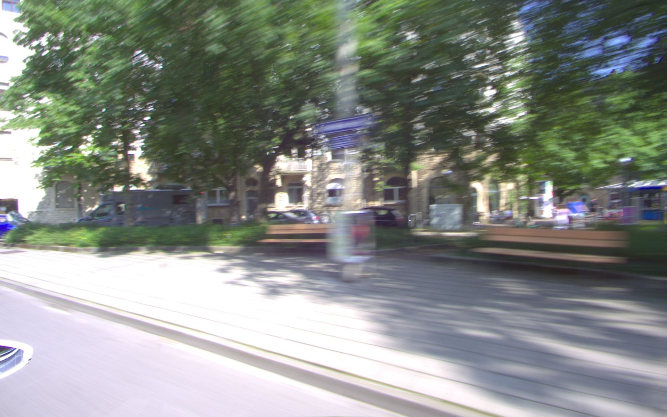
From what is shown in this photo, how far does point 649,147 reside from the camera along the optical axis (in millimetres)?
19400

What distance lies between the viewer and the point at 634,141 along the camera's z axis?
19134 mm

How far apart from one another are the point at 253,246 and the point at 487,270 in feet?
21.8

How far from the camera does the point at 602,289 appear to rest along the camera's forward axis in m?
5.32

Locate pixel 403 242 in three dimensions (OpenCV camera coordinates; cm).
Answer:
(203, 77, 992)

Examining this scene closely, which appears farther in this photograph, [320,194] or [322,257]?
[320,194]

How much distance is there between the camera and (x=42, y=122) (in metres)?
12.0

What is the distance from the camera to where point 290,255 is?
955 cm

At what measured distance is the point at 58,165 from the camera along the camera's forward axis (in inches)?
849

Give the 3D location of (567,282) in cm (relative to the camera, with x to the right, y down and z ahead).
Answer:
(396, 110, 578)

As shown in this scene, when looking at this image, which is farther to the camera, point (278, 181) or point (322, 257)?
point (278, 181)

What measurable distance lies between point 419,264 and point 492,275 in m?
1.70

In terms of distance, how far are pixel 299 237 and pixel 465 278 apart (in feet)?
17.0

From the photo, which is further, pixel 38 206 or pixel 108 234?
pixel 38 206

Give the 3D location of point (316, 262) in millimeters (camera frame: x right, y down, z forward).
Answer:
(-427, 1116, 8291)

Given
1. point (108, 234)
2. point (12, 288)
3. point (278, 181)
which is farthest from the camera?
point (278, 181)

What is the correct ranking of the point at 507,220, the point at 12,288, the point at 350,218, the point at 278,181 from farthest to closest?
the point at 278,181
the point at 507,220
the point at 12,288
the point at 350,218

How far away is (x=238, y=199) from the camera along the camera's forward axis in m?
29.2

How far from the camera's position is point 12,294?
6574 mm

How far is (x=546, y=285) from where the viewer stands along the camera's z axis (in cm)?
570

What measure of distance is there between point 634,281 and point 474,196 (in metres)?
20.7

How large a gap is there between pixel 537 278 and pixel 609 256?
1.29 metres

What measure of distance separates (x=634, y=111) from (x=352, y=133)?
16.2 feet
